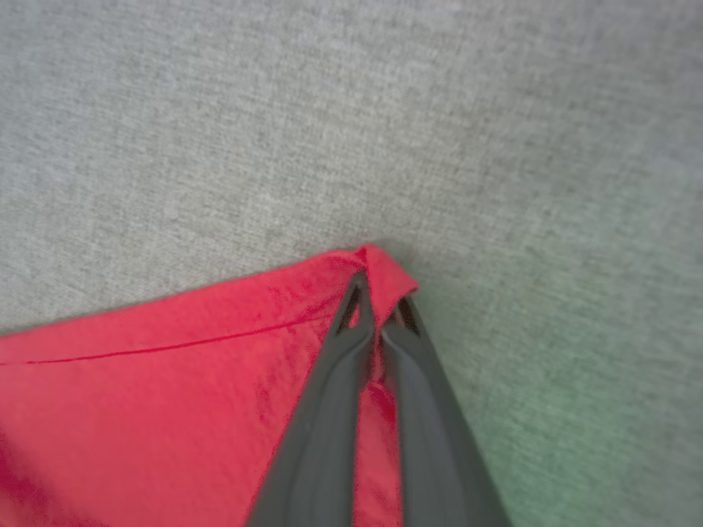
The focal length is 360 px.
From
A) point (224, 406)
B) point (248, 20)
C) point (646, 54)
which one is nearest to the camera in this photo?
point (646, 54)

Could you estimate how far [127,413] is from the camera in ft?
0.389

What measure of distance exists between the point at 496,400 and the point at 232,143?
0.095 meters

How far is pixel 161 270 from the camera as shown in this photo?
0.108m

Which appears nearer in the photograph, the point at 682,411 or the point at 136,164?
the point at 682,411

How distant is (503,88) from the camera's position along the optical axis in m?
0.076

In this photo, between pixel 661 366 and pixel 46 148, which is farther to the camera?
pixel 46 148

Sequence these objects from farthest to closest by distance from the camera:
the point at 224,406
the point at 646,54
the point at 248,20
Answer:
1. the point at 224,406
2. the point at 248,20
3. the point at 646,54

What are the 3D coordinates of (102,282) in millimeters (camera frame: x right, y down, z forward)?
(-78, 6, 115)

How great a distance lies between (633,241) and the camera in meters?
0.075

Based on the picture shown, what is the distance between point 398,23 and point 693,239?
0.081 metres

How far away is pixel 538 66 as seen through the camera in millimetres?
74

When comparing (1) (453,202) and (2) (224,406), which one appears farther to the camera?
(2) (224,406)

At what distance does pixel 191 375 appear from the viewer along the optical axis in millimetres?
110

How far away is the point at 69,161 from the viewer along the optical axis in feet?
0.360

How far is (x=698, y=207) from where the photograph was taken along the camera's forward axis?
2.77 inches

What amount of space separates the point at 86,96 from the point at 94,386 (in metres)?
0.091

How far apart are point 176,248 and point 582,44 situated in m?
0.112

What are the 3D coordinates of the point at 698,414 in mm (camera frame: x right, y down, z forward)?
(82, 36, 77)

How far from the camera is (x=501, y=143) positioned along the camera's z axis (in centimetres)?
7.8

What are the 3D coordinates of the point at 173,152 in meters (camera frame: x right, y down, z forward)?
(-0.048, -0.030, 0.100)

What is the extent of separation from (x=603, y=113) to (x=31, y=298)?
17.8 centimetres

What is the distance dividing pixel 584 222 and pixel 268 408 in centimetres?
9.6
